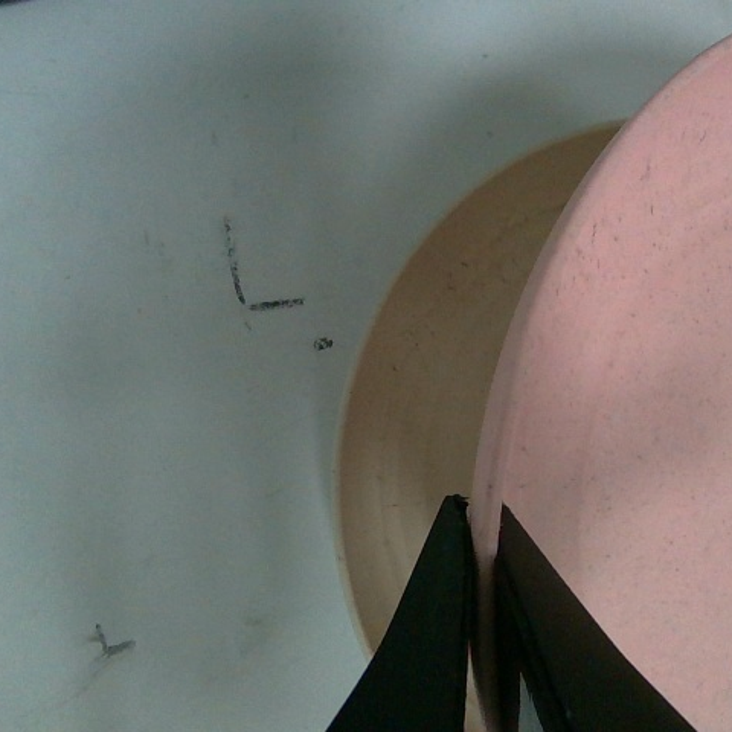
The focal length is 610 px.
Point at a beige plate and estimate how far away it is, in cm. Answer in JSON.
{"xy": [421, 385], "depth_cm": 17.7}
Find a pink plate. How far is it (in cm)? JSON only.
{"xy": [688, 435], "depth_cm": 13.7}
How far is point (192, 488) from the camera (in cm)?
17.8
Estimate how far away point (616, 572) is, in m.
0.13
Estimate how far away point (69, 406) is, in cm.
17.4
